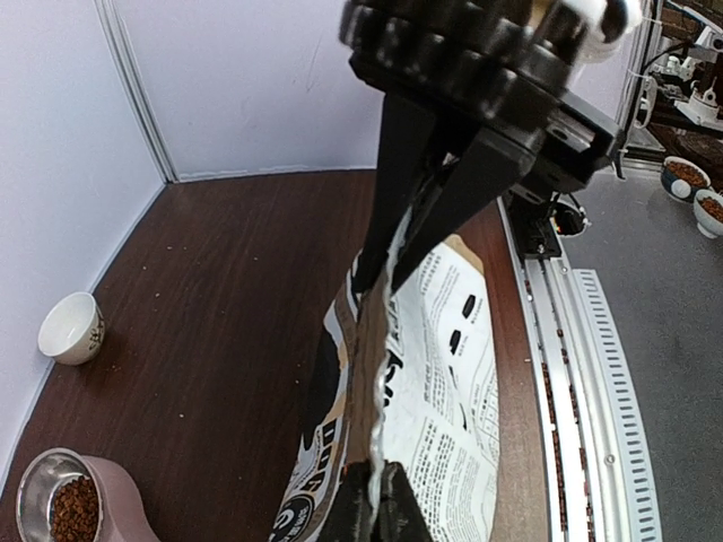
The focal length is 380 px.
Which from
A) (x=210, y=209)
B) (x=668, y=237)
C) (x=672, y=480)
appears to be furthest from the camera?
(x=210, y=209)

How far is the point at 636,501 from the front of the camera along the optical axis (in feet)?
0.94

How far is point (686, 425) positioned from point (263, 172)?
2.763 ft

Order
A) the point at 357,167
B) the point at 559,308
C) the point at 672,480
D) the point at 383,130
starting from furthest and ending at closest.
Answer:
the point at 357,167
the point at 559,308
the point at 672,480
the point at 383,130

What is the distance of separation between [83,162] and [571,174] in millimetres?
765

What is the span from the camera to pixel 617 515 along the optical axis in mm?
283

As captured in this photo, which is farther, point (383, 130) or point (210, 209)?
point (210, 209)

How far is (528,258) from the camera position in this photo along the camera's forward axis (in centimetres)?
52.7

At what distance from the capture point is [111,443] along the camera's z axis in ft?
1.23

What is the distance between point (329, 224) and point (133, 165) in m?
0.48

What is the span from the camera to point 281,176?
732mm

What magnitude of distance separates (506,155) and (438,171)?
3.2cm

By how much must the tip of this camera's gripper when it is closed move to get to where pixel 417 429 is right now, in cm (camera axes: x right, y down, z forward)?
(2.0, 1.4, 7.2)

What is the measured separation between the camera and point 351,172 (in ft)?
2.37

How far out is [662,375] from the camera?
375 mm

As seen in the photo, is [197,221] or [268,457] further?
[197,221]

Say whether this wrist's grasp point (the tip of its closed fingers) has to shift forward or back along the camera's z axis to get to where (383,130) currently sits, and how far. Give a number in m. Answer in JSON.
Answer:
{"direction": "forward", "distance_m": 0.028}

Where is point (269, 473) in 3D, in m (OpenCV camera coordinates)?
(-0.107, 0.200, 0.356)

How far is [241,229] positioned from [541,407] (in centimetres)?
53.5

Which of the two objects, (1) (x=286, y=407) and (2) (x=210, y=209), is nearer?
(1) (x=286, y=407)

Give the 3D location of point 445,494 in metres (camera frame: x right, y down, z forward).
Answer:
(0.037, 0.106, 0.170)

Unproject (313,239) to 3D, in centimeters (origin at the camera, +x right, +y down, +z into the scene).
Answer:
(-9.2, -6.8, 59.2)

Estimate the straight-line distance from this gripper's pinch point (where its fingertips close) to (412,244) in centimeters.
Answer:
8.1

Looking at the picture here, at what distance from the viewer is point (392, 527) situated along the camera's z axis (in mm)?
63

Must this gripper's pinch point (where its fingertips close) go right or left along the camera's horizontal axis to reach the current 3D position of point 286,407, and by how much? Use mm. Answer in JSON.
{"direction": "left", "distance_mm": 98}

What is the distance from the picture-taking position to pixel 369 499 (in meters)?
0.07

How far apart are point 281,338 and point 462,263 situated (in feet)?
0.94
